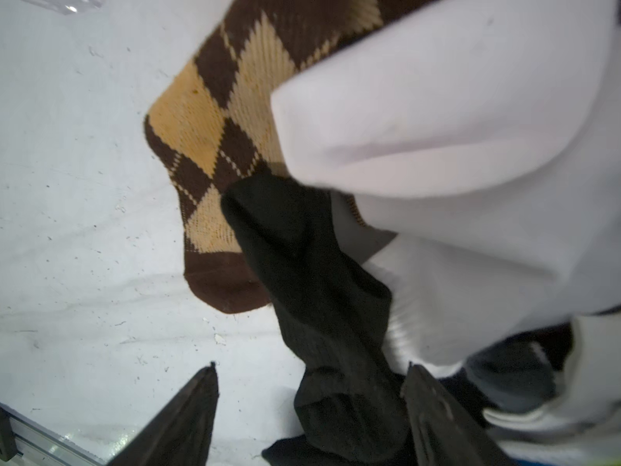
1. How would you describe where the brown argyle sock at [210, 131] is, relative to the fingers, on all three gripper axes in inches?
left by 1.6, up by 3.0, forward by 1.8
